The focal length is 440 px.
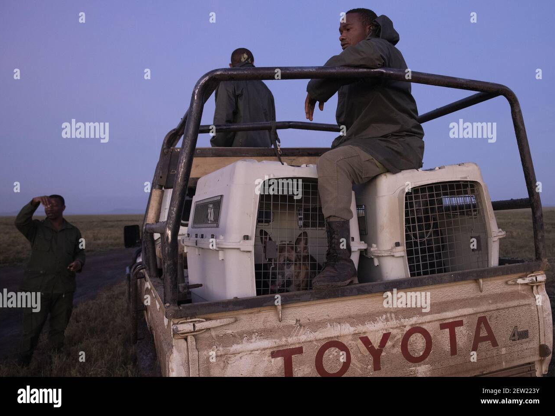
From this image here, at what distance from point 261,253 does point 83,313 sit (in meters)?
5.47

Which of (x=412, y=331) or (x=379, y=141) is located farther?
(x=379, y=141)

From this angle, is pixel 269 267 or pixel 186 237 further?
pixel 186 237

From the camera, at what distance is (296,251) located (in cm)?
241

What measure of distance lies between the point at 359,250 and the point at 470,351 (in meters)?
0.76

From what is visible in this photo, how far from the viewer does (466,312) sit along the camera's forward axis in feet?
7.48

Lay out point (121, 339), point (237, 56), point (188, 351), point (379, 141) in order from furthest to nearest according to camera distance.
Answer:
point (121, 339) → point (237, 56) → point (379, 141) → point (188, 351)

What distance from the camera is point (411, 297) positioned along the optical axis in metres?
2.17

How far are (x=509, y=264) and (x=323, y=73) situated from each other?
5.48 ft

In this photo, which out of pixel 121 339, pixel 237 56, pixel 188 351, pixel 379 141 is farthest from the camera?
pixel 121 339

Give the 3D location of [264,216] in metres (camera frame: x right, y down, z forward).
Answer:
(-0.07, 0.04, 2.34)

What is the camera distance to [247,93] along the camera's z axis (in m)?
4.46

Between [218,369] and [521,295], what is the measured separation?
5.60 ft

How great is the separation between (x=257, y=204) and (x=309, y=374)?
0.81m

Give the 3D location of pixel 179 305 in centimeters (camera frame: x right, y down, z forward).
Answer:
(-40, 40, 182)

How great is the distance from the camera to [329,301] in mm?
2023

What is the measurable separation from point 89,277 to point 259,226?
33.0 feet

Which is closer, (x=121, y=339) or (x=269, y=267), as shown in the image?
(x=269, y=267)

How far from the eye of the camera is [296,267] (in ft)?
7.82

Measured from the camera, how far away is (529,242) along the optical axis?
1432cm

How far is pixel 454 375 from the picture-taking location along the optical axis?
224 cm

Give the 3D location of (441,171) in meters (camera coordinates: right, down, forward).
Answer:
(0.90, -0.20, 2.40)

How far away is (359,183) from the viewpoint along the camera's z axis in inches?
94.2
